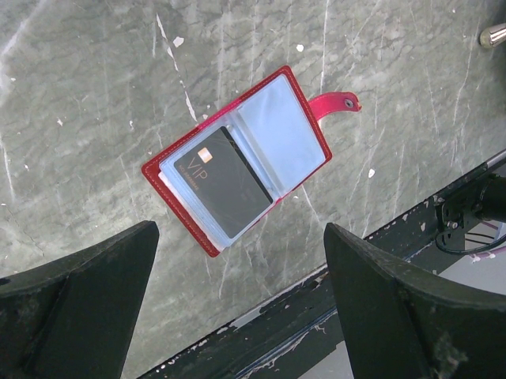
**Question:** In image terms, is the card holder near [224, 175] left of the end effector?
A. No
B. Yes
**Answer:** B.

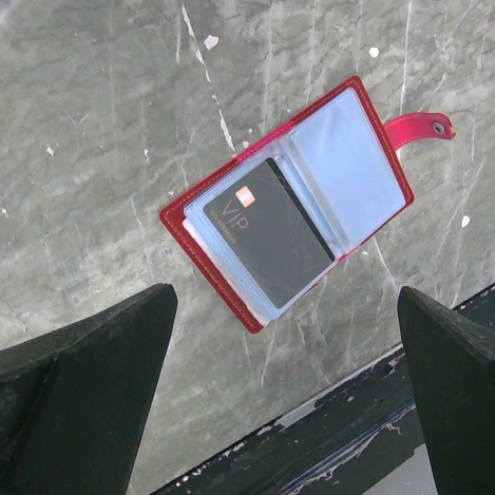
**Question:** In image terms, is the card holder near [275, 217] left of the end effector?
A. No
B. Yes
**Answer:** B.

